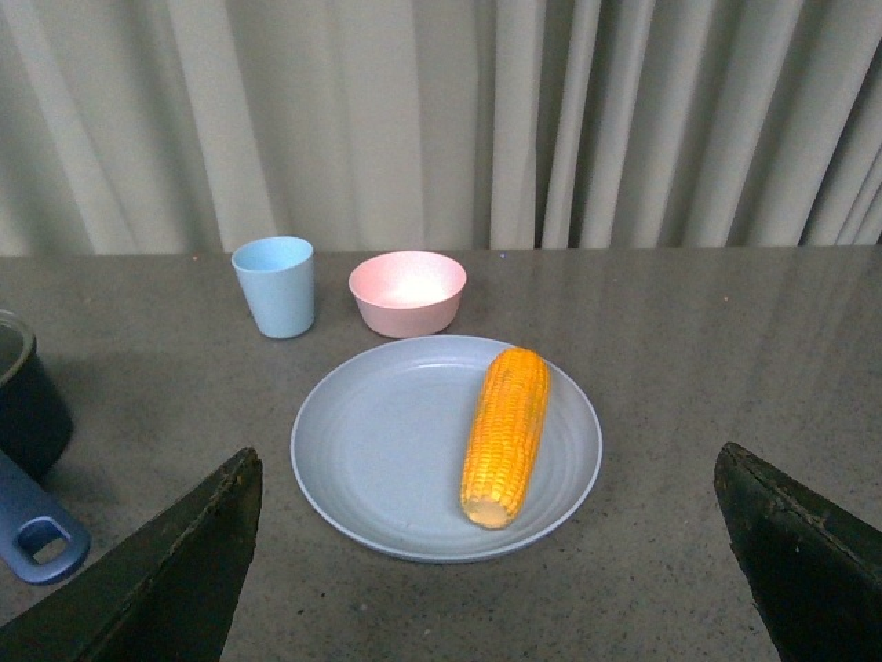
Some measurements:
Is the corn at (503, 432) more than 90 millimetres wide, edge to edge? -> Nope.
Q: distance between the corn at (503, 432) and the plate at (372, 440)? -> Taking depth into account, the corn at (503, 432) and the plate at (372, 440) are 11.1 centimetres apart.
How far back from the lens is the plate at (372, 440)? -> From the lens, the plate at (372, 440) is about 42.4 centimetres away.
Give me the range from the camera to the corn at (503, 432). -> The corn at (503, 432) lies at roughly 36.9 centimetres from the camera.
